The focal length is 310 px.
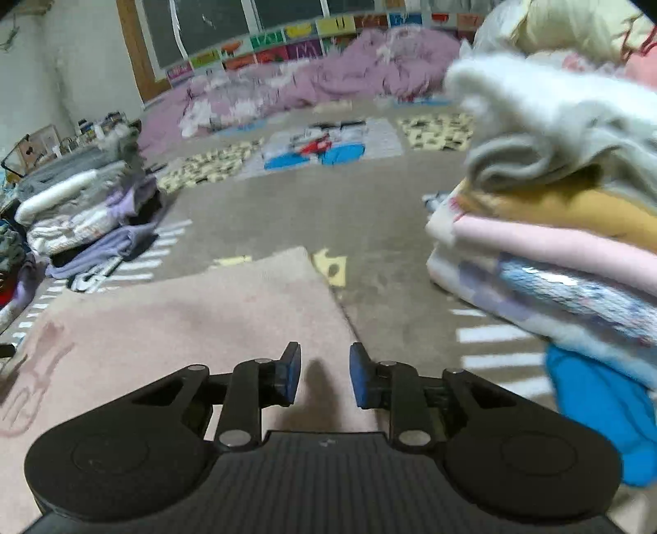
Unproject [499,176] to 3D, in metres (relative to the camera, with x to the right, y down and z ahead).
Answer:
(0.078, -0.045, 0.116)

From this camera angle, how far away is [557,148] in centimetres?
8.7

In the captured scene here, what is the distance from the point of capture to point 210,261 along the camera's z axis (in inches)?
11.93

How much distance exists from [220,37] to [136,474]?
1.75m

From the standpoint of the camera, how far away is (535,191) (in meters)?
0.11

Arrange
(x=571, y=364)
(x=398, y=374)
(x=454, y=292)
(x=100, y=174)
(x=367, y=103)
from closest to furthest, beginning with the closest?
(x=398, y=374), (x=571, y=364), (x=454, y=292), (x=100, y=174), (x=367, y=103)

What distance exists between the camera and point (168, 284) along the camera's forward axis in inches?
10.63

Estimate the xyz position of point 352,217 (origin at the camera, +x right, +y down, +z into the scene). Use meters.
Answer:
(0.028, -0.061, 0.309)

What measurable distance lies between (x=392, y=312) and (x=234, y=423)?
155mm

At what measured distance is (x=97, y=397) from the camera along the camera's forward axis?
6.64 inches

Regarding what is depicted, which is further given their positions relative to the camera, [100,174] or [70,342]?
[100,174]

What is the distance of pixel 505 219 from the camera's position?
12.5 cm

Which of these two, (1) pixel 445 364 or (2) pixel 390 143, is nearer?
(1) pixel 445 364

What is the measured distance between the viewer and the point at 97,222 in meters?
0.36

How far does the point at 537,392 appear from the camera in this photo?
0.13 metres

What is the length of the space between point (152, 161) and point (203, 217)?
857 millimetres

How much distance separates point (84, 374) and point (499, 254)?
0.31 m
